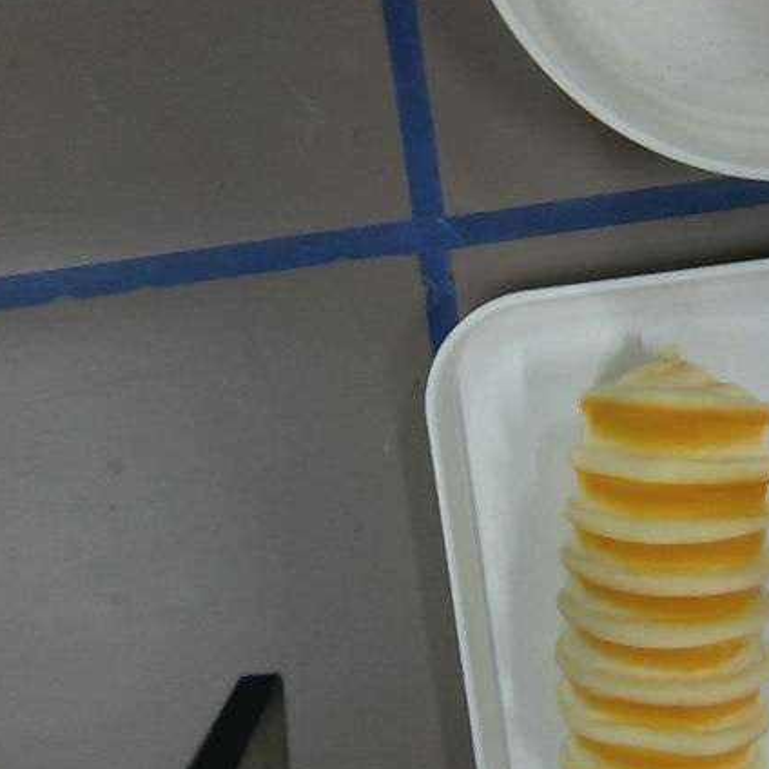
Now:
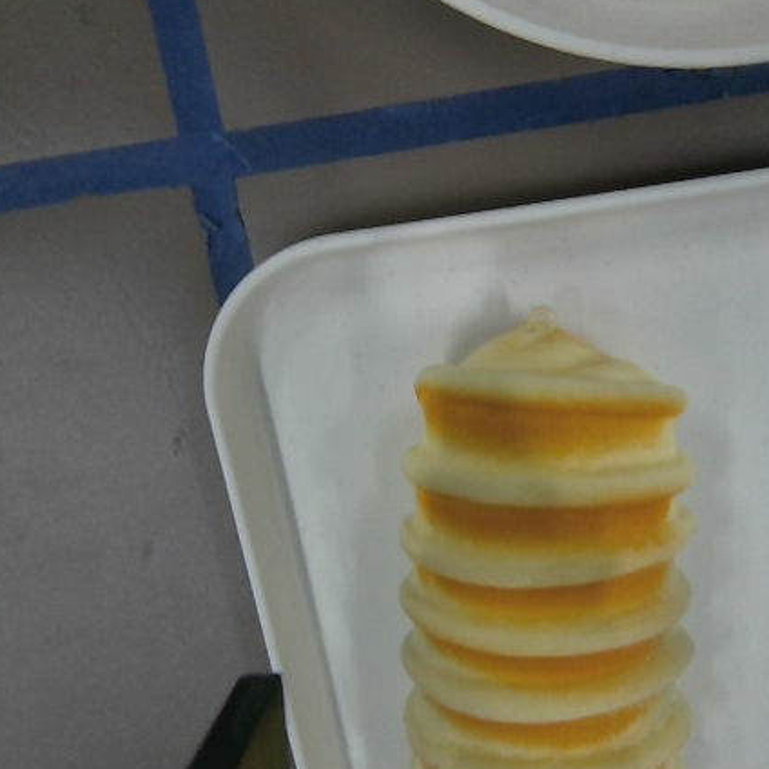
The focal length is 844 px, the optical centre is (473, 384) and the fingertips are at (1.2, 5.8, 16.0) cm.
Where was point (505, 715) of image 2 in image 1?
[646, 642]
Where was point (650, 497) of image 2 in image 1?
[756, 480]
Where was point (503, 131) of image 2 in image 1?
[643, 219]
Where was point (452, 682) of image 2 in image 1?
[604, 619]
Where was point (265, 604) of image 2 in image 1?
[458, 567]
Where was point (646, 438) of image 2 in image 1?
[753, 438]
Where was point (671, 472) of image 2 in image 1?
out of view
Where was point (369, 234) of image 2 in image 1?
[551, 292]
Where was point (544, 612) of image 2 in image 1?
[679, 562]
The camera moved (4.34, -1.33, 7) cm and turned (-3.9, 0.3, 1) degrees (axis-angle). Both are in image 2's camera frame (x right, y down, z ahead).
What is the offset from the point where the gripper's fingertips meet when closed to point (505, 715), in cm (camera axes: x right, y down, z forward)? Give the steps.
In image 1: (646, 642)
Lens distortion: small
Corrected for the turn = (646, 642) rotated by (3.9, -0.3, -1) degrees = (642, 577)
Shift in y = 577 - 715 = -138 px
Pixels from centre = 577 - 384 = 193 px
Depth = (focal length * move down - pixels from centre * move ahead) / shift = (844 * (-1.33) - 193 * 7) / (-138) = (-1122.52 - 1351) / (-138) = -2473.52 / (-138) = 17.9 cm
Right of the camera = (x - centre x) * depth / focal length = (505 - 473) * 17.9 / 844 = 0.7 cm
Down from the camera = (y - centre y) * depth / focal length = (715 - 384) * 17.9 / 844 = 7.0 cm
From the fingertips = (right, down, depth) - fingertips = (0.7, 7.0, 17.9) - (1.2, 5.8, 16.0) = (-0.5, 1.2, 1.9) cm
Is that point where the fingertips would close? no
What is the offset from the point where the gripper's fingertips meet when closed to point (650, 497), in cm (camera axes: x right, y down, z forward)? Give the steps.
In image 1: (756, 480)
Lens distortion: small
Corrected for the turn = (756, 480) rotated by (3.9, -0.3, -1) degrees = (751, 417)
Shift in x = 751 - 650 = 101 px
Pixels from centre = 751 - 473 = 278 px
Depth = (focal length * move right - pixels from centre * move ahead) / shift = (844 * 4.34 - 278 * 7) / 101 = (3662.96 - 1946) / 101 = 1716.96 / 101 = 17.0 cm
Right of the camera = (x - centre x) * depth / focal length = (650 - 473) * 17.0 / 844 = 3.6 cm
Down from the camera = (y - centre y) * depth / focal length = (497 - 384) * 17.0 / 844 = 2.3 cm
From the fingertips = (right, down, depth) - fingertips = (3.6, 2.3, 17.0) - (1.2, 5.8, 16.0) = (2.4, -3.5, 1.0) cm
Is that point where the fingertips would close? no
